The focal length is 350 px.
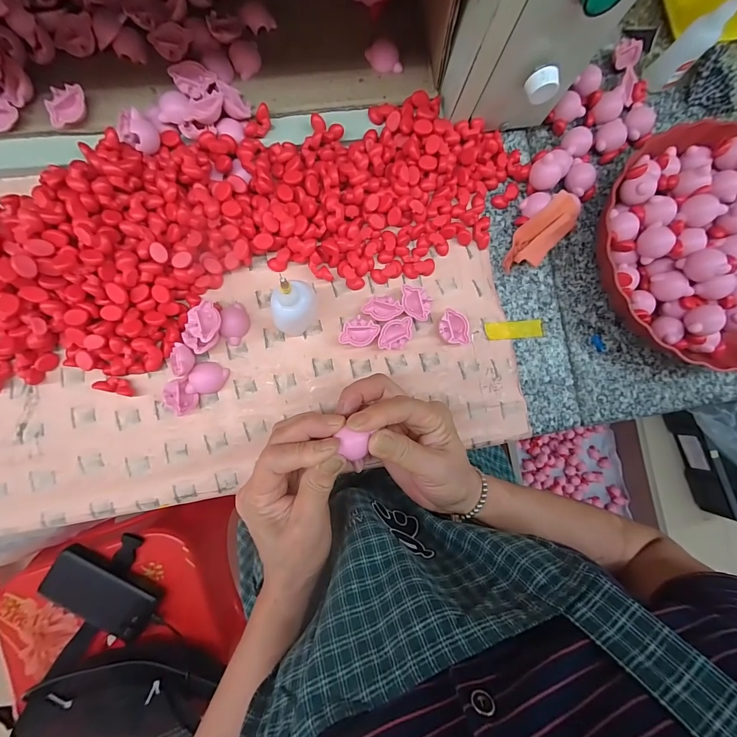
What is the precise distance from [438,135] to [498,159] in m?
0.075

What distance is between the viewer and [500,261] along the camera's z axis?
14.31 inches

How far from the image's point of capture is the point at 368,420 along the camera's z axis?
0.244 metres

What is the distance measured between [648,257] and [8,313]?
565mm

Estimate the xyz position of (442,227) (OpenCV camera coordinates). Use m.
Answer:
(0.072, -0.138, 0.344)

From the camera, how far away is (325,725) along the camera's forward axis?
18.2cm

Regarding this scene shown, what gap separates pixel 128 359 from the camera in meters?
0.300

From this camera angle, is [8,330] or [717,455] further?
[717,455]

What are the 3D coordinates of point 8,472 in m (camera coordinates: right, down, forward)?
(-0.309, 0.089, 0.306)

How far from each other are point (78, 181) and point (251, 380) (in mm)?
201

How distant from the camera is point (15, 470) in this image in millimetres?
306

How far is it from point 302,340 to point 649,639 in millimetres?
305

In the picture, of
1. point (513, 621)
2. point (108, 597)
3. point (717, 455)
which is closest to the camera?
point (513, 621)

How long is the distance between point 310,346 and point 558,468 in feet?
3.519

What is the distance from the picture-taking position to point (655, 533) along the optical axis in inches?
12.94

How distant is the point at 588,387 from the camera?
37.1cm

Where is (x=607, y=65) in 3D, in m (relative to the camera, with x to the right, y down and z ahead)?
(0.275, -0.349, 0.402)

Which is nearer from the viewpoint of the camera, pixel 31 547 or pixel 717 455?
pixel 31 547

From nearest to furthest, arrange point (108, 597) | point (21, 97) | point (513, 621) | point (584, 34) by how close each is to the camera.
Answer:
point (513, 621) → point (584, 34) → point (21, 97) → point (108, 597)

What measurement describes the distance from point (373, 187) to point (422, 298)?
0.111 metres

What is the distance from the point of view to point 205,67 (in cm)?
31.6

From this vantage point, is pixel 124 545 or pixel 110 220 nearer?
pixel 110 220

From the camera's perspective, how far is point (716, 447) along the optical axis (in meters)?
1.057
